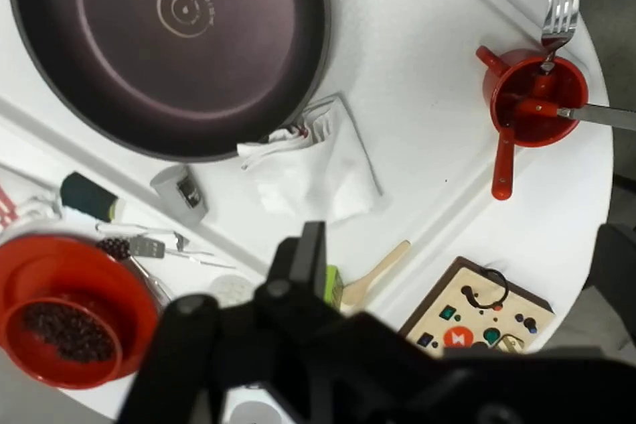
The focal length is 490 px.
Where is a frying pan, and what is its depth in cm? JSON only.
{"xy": [171, 61], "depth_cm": 55.0}
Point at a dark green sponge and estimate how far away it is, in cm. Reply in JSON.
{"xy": [85, 196], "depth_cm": 61.7}
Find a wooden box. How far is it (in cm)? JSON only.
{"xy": [471, 317], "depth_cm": 64.2}
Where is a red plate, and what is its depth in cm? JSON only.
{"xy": [29, 263], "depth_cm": 66.8}
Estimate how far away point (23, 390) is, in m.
1.319
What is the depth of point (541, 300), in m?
0.645
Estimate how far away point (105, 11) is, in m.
0.532
